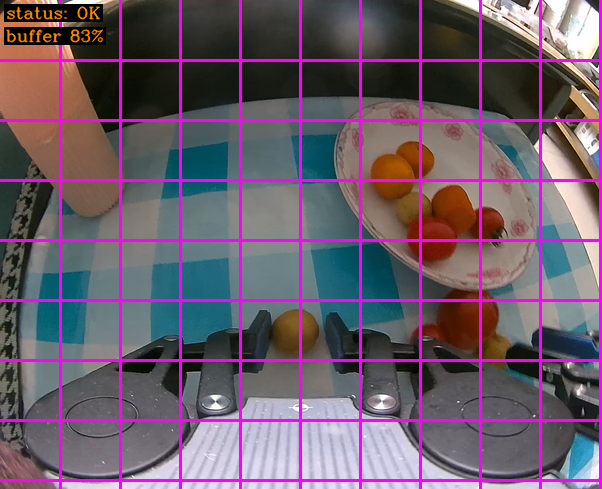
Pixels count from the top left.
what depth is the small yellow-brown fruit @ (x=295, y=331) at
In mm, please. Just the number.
142
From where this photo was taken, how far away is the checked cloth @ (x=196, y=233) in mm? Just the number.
193
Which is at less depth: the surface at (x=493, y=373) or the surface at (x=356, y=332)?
surface at (x=493, y=373)
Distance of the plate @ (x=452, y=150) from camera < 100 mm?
no
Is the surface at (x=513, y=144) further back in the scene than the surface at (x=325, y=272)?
yes
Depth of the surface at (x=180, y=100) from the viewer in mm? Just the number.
231
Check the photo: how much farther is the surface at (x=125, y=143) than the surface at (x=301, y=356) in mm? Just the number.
66
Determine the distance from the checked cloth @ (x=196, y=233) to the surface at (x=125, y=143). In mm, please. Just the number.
146
